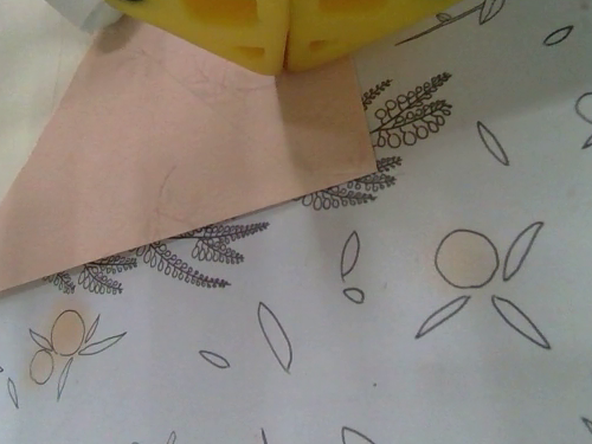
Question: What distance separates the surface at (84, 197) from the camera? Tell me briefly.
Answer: About 109 mm from the camera.

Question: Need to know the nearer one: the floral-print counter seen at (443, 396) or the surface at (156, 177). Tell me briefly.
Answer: The floral-print counter seen at (443, 396) sits closer.

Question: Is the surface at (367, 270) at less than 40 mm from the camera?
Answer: No.

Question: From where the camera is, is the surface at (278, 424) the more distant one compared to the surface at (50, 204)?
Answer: No.

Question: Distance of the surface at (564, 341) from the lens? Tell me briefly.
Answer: 62 mm or so.

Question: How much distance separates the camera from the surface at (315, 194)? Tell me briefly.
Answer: I'd say 84 mm.

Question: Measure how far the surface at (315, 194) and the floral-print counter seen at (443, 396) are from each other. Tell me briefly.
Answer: Straight line: 39 mm.

